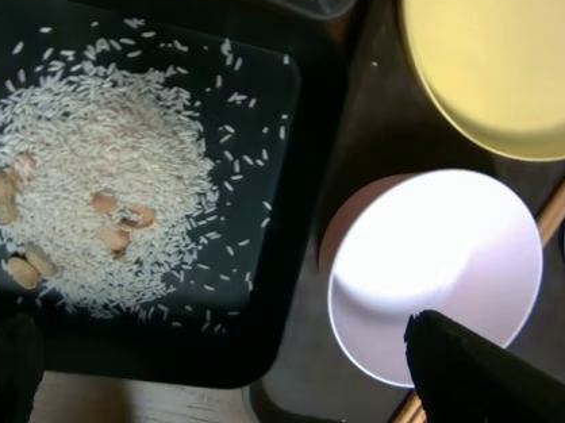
Query: I need the approach-axis distance from the fingertips to the rice scraps near (111, 187).
1: 5 cm 2: 8 cm 3: 14 cm
Result: 3: 14 cm
Query: Would the gripper have to move left or right to meet the rice scraps near (111, 187)?
1: right 2: left
Result: 2: left
